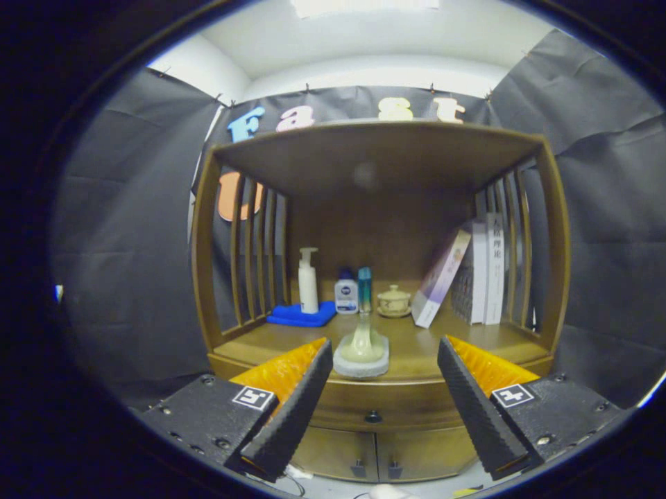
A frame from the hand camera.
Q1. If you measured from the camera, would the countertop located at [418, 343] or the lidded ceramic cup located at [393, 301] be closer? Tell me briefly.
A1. The countertop, by the look of it.

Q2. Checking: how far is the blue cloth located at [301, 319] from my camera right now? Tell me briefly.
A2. The blue cloth located at [301, 319] sits about 18.3 inches away.

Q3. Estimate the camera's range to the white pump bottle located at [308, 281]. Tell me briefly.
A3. Close to 21.0 inches.

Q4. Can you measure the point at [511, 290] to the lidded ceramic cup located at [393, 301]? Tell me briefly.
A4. Just about 10.2 inches.

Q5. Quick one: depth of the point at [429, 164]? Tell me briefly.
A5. I'd say 14.0 inches.

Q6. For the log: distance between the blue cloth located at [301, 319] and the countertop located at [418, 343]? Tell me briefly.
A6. Around 10.0 inches, point to point.

